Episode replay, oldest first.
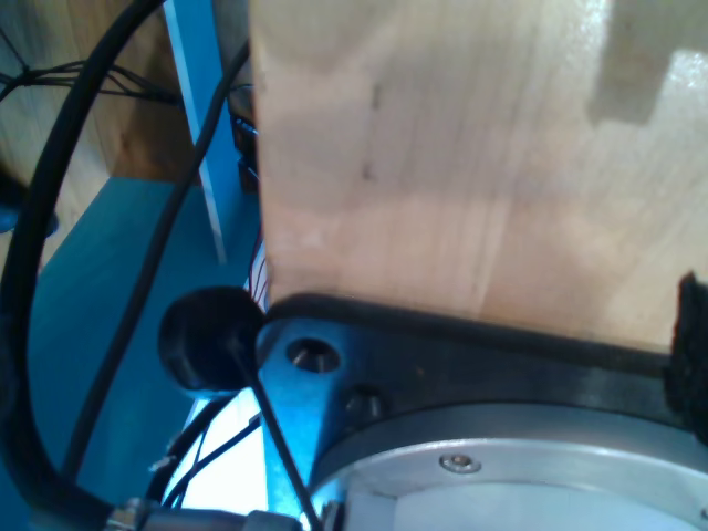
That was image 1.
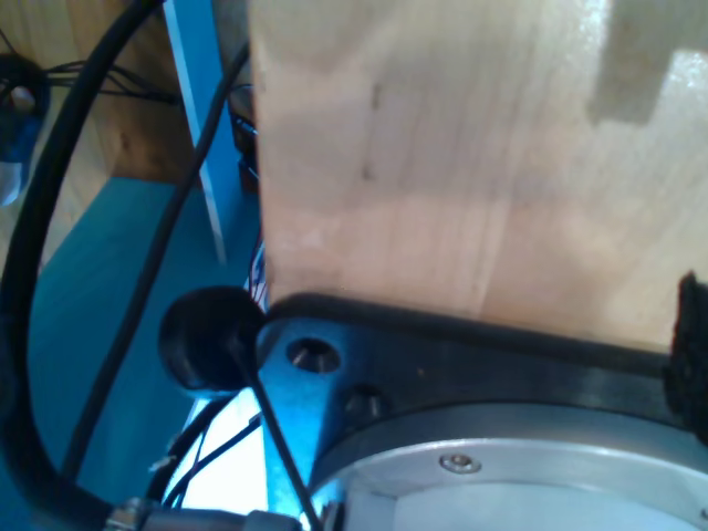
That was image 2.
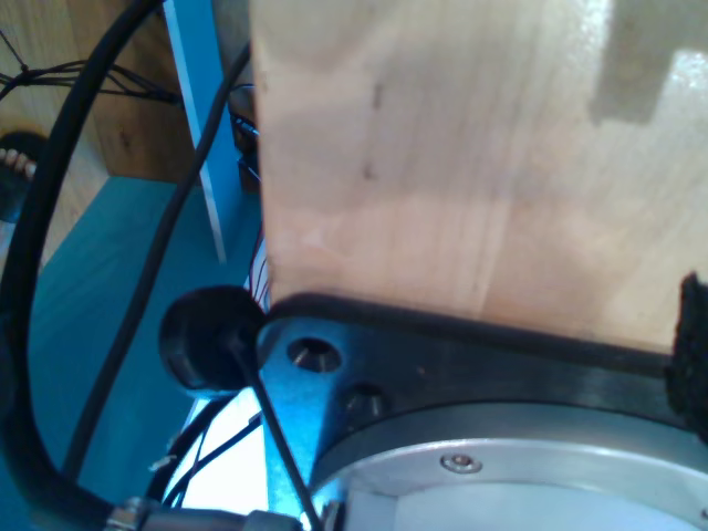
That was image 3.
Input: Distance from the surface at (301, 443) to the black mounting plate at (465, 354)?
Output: 5.4 cm
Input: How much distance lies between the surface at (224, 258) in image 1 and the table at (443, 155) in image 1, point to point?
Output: 106.8 cm
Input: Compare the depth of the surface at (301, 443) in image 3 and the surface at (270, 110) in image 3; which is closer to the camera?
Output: The surface at (270, 110) in image 3
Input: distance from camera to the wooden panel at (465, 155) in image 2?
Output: 10.5 cm
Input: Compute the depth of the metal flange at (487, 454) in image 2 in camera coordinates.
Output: 13.6 cm
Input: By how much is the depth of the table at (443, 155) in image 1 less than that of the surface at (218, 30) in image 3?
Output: 89.3 cm
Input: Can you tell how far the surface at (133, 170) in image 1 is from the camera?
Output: 123.4 cm
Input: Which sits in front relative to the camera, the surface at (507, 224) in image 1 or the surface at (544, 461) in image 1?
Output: The surface at (507, 224) in image 1
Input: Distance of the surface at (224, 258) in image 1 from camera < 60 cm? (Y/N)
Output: N
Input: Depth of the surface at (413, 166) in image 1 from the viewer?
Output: 10.9 cm
